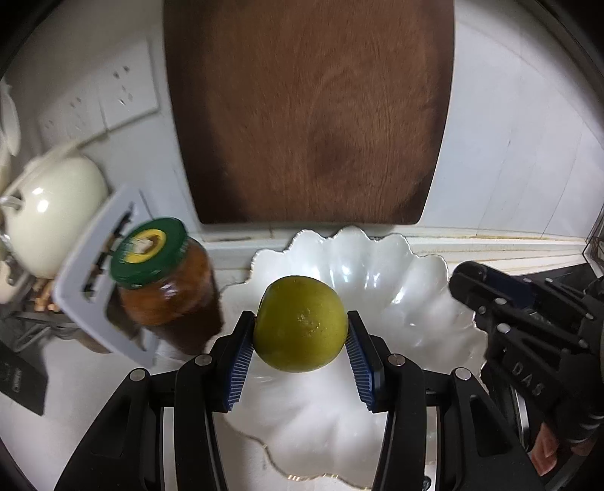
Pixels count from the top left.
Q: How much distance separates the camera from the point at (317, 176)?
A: 223 mm
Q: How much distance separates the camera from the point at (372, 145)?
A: 197 mm
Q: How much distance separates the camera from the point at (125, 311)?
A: 192 mm
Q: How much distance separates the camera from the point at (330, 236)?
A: 307 mm
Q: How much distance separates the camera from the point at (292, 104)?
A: 171 mm
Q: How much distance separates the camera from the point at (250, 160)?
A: 210 mm
